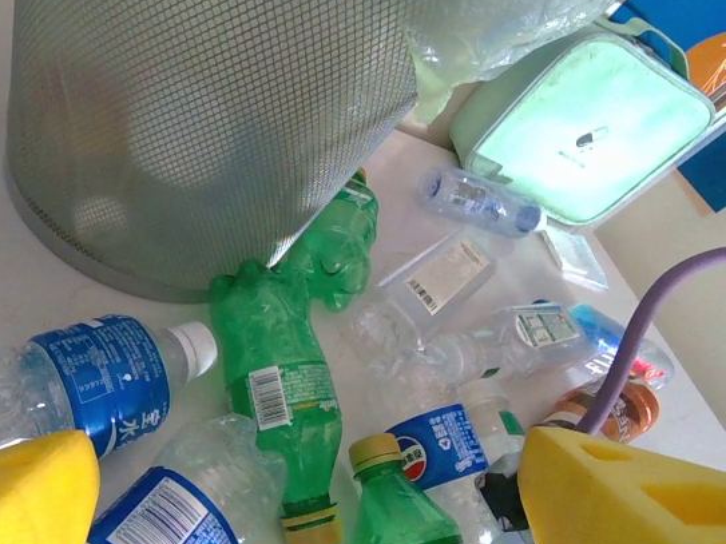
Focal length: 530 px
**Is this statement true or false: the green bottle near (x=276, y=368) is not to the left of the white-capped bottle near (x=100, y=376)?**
true

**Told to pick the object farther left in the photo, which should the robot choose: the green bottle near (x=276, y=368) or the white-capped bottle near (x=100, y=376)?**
the white-capped bottle

